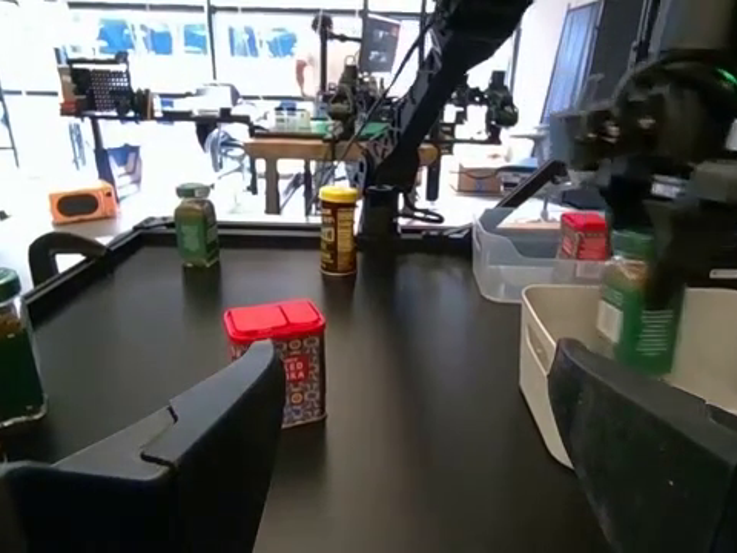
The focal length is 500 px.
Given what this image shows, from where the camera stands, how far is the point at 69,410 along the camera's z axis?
39.1 centimetres

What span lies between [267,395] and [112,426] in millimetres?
352

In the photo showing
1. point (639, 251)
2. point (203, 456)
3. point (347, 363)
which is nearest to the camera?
point (203, 456)

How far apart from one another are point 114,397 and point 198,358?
0.080 metres

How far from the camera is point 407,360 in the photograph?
1.544ft

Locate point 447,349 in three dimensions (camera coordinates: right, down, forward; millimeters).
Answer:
(78, 72, 492)

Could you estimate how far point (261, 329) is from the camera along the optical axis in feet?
1.133

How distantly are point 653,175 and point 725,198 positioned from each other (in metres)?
0.047

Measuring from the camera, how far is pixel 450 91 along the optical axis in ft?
2.044

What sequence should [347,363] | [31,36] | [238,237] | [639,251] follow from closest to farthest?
[639,251] → [347,363] → [238,237] → [31,36]

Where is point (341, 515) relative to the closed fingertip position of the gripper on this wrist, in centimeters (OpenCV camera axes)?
(-2.7, 12.6, 19.2)

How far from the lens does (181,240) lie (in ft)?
2.212

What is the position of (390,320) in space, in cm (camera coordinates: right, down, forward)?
(2.4, 4.8, 54.8)

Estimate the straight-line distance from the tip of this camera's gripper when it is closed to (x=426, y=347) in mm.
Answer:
387

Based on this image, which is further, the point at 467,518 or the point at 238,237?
the point at 238,237

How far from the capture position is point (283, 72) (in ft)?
11.719

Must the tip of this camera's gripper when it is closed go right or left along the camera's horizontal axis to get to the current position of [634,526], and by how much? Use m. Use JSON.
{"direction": "right", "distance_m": 0.031}

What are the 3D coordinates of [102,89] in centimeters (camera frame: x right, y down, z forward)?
(-118.0, -82.6, 219.5)

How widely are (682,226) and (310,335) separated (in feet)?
0.818

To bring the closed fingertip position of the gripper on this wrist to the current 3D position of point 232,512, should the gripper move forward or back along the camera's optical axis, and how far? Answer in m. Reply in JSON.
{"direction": "back", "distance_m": 0.035}

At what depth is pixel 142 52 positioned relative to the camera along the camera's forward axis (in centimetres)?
351.0

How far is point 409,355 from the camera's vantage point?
0.477 m

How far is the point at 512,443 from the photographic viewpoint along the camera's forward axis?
36.6cm

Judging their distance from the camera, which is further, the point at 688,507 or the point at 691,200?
the point at 691,200

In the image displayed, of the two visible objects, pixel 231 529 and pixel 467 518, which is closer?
pixel 231 529

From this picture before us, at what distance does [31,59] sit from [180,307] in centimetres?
395.2

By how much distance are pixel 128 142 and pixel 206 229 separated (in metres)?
3.031
